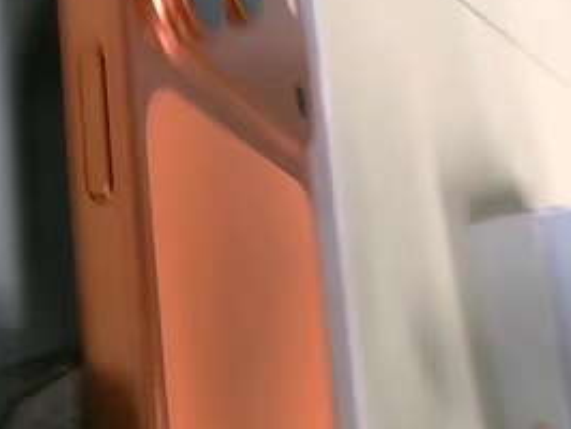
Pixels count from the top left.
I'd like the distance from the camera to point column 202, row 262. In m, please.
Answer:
0.114 m.
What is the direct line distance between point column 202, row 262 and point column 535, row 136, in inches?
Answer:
14.0 in.
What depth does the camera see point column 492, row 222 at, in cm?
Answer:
33.0 cm.
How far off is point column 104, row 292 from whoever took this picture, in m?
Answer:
0.101 m.
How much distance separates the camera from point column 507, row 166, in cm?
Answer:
38.3 cm.
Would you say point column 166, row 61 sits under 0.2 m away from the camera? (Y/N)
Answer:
Y.
